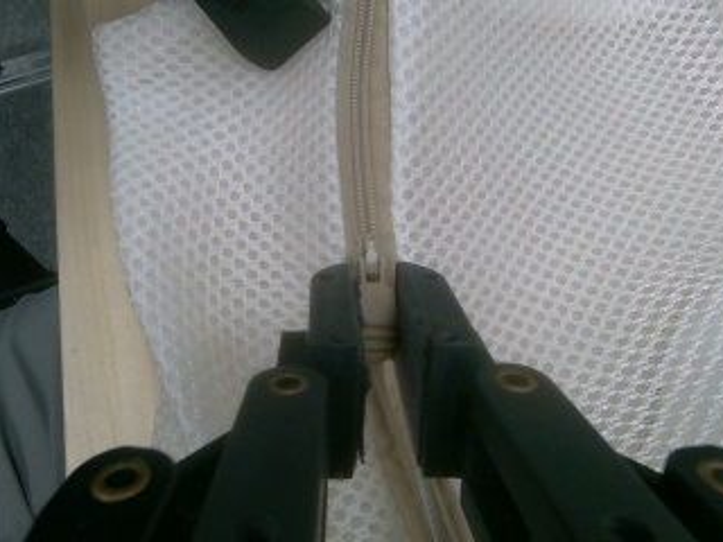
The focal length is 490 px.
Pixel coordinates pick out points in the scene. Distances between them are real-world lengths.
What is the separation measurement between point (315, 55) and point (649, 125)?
0.10 metres

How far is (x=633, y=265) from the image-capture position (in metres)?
0.14

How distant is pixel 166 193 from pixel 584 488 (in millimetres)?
133

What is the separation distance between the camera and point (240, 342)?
132 mm

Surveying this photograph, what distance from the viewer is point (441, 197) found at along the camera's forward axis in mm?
145

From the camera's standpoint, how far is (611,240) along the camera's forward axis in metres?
0.14

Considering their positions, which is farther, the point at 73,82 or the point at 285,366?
the point at 73,82

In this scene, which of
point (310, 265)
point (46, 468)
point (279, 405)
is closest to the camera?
point (279, 405)

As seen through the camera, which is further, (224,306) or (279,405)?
(224,306)

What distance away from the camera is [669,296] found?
134 mm

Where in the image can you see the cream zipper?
[364, 136]

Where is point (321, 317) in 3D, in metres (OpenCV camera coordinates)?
(-0.007, 0.008, 0.080)

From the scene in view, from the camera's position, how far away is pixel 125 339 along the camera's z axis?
0.495ft

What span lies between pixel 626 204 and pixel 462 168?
4.8cm

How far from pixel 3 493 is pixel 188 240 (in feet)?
0.46

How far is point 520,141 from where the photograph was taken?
0.15 metres

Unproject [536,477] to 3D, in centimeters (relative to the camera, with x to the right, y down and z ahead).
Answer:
(1.8, 2.1, 5.1)

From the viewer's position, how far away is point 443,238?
13.9 cm
